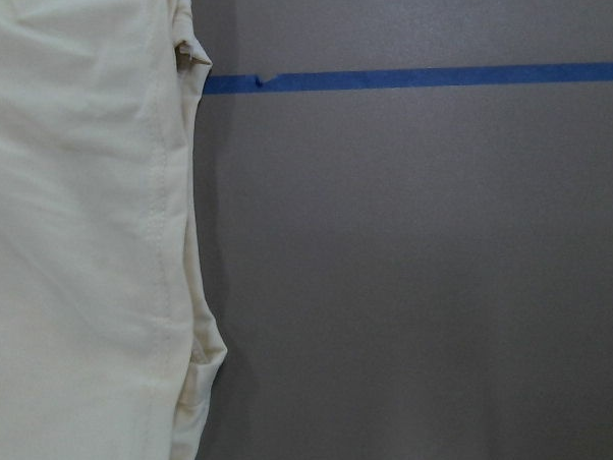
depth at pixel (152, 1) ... 25.4 centimeters
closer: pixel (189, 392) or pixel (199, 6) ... pixel (189, 392)
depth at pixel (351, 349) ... 22.6 centimeters
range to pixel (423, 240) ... 23.3 centimeters
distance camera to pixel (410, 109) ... 24.3 centimeters
